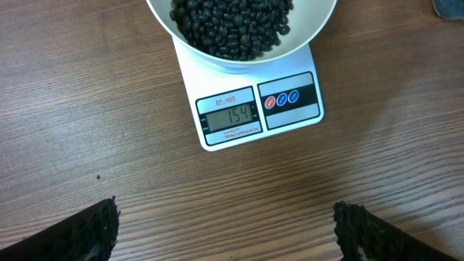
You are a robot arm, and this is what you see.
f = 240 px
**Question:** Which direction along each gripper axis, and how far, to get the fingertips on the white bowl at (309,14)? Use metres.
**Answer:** Right: 0.073 meters, up: 0.074 meters and forward: 0.177 meters

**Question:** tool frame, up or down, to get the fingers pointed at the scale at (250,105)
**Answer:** Down

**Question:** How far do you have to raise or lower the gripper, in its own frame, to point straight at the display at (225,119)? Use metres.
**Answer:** Down: 0.035 meters

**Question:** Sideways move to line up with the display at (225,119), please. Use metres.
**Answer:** Left: 0.009 meters

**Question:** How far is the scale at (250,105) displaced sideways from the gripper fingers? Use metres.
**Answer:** Right: 0.020 meters

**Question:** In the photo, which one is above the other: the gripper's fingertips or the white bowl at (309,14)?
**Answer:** The white bowl at (309,14)

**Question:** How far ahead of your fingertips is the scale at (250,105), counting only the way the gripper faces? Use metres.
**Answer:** 0.186 meters

